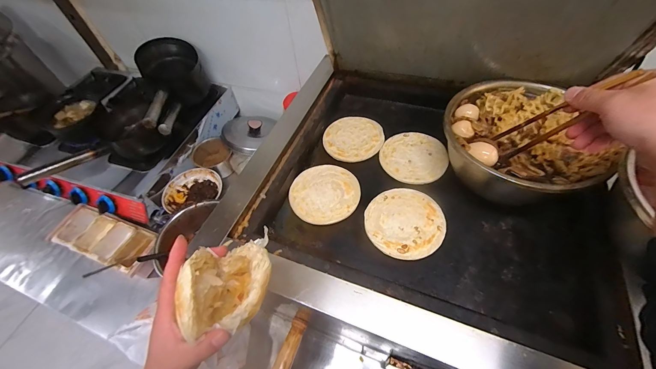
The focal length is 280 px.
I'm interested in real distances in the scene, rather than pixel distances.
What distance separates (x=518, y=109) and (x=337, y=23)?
368 millimetres

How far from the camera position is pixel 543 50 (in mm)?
457

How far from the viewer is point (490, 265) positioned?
0.437 meters

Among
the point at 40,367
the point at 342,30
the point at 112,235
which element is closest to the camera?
the point at 342,30

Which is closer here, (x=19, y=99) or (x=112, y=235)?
(x=112, y=235)

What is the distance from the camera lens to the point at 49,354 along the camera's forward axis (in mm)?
1246

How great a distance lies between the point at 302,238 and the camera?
0.500 metres

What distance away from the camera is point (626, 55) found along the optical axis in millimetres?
412

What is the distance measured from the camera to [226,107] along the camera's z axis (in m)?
1.022

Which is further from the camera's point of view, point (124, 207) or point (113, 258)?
point (124, 207)

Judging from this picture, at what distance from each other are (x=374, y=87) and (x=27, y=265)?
104.8 cm

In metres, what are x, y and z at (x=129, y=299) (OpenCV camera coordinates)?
(-0.532, 0.308, 0.743)

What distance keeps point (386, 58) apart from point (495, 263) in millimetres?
438

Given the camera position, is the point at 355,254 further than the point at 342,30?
No

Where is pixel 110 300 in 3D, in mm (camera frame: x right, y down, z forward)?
(-584, 312, 741)

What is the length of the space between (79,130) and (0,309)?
1262 millimetres

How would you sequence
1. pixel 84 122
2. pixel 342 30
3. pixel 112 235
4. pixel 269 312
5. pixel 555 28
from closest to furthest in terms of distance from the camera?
pixel 555 28
pixel 342 30
pixel 269 312
pixel 112 235
pixel 84 122

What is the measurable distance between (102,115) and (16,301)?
50.64 inches

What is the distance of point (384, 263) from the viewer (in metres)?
0.451

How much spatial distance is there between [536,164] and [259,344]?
660 mm

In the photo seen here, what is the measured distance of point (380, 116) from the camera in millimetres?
660

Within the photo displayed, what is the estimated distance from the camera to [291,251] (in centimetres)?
44.0

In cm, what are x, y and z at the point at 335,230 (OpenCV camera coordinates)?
(1.4, 8.2, 49.4)
